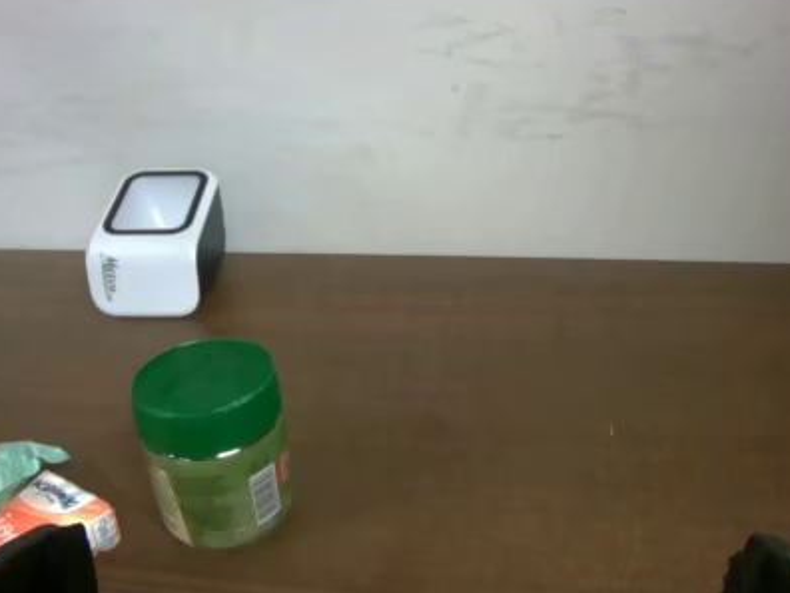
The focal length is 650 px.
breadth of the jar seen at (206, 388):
6.3 cm
